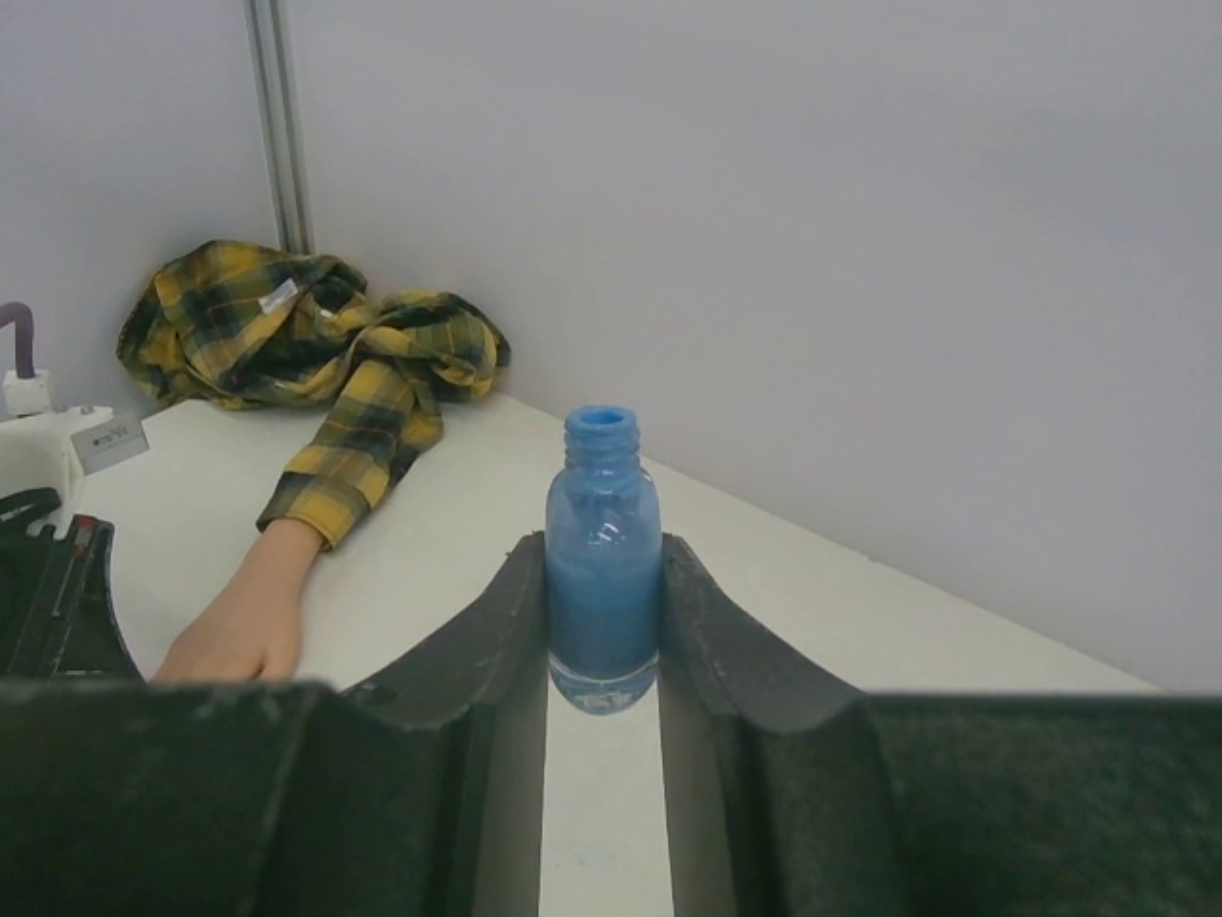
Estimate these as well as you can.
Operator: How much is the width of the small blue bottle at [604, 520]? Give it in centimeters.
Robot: Approx. 1.9 centimeters
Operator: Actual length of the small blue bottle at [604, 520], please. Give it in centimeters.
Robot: Approx. 5.5 centimeters
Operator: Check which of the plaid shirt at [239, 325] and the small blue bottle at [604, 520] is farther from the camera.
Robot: The plaid shirt
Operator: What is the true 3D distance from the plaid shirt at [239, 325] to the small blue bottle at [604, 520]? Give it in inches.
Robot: Approx. 31.1 inches
